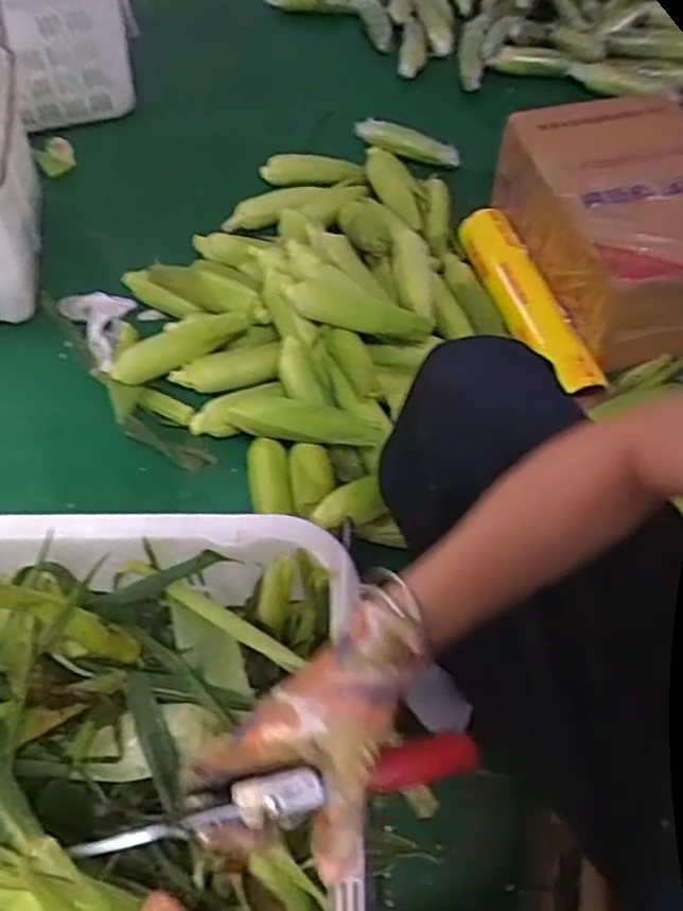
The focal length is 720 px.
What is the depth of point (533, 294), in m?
1.13
